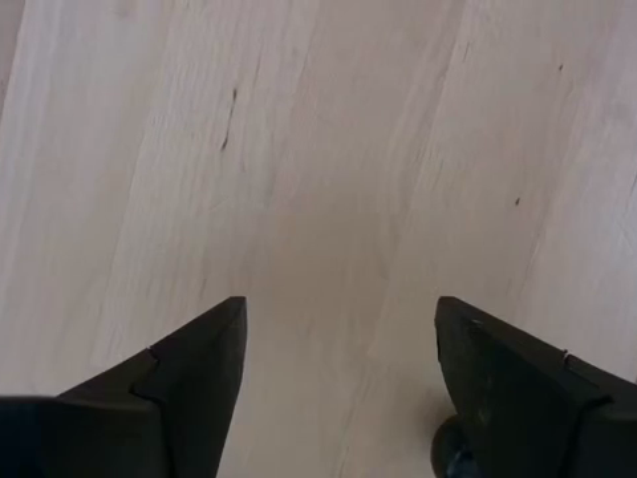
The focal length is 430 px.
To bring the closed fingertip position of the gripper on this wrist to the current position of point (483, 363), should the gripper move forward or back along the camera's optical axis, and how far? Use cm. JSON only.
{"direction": "back", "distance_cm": 2.9}

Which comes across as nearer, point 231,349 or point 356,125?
point 231,349

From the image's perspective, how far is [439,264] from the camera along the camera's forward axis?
0.494 feet

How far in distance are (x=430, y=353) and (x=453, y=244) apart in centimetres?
3.9

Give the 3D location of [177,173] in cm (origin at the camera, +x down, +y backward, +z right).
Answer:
(-2.2, -14.3, -4.8)

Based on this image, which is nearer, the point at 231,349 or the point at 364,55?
the point at 231,349

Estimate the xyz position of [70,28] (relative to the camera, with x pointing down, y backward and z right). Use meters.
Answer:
(-0.069, -0.137, -0.082)

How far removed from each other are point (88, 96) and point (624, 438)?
0.159 meters

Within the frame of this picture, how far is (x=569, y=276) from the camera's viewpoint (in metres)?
0.153

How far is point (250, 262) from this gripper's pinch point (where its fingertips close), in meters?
0.048

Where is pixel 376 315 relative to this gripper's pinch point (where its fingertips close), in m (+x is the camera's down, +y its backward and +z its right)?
(0.006, -0.041, 0.015)

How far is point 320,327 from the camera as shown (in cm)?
15.0

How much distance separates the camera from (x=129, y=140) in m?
0.141

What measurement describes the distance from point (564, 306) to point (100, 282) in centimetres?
16.2

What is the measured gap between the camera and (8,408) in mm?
34

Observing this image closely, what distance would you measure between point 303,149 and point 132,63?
63 millimetres

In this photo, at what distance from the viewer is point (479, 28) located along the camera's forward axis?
0.146 metres

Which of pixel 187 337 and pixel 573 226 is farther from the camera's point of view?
pixel 573 226

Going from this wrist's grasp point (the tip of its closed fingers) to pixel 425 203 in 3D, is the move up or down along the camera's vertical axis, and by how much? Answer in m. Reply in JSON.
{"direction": "up", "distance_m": 0.032}

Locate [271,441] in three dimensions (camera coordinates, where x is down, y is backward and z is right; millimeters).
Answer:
(72, -151, -17)

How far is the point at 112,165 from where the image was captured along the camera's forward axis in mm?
141

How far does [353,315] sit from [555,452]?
0.091m

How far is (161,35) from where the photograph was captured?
0.457 ft

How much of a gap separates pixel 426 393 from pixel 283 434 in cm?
5.3

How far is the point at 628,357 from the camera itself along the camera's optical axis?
6.17 inches
